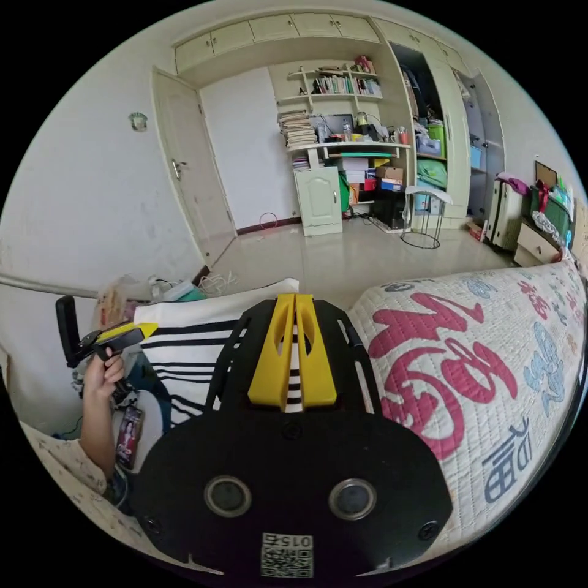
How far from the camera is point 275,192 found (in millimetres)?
2659

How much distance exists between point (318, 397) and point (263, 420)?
2.3 centimetres

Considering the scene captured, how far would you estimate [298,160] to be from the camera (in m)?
1.96

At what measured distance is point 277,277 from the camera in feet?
5.61

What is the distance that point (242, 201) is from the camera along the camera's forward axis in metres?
2.77

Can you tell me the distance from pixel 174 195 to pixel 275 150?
6.009 ft

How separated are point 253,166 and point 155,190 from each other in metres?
1.88

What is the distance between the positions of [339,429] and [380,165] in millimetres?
3235

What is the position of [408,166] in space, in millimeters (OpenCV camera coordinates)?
(1646, -1864, 1669)

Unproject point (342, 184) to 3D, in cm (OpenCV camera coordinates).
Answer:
(75.0, -168.8, 217.9)

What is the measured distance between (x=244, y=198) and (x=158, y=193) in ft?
6.04

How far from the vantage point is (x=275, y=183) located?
255.5cm

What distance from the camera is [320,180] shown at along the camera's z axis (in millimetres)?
1977

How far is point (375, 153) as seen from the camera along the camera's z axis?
5.738 feet

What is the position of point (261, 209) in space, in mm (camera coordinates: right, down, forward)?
(-539, -1614, 2875)

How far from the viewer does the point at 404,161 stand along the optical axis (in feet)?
5.48

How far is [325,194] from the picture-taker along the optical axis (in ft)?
6.87

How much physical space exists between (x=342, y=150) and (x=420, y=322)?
8.734 ft
